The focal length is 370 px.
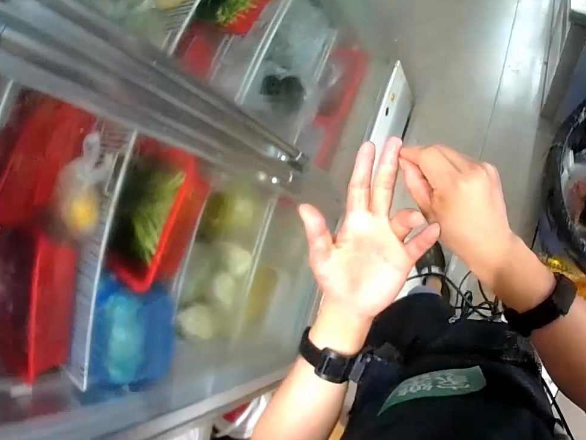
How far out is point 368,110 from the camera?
115.0 cm

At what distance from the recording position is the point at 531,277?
0.26 m

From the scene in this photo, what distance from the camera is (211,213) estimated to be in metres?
0.86

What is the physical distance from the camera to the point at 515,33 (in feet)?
4.72

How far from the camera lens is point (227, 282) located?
943mm

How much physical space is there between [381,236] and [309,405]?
0.621ft

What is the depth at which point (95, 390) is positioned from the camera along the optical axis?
0.55 metres

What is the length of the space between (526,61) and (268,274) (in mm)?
1472

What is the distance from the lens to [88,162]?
1.683 ft

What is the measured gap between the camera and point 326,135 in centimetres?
104.7

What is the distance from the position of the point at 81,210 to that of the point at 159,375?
366mm

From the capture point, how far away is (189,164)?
24.47 inches

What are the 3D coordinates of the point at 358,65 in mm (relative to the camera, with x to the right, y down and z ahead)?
(185, -495, 1092)

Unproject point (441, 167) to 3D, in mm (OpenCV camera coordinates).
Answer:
(112, -42, 265)

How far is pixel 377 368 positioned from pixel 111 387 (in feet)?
1.70

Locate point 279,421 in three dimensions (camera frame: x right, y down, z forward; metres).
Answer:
(-0.023, 0.212, 0.355)
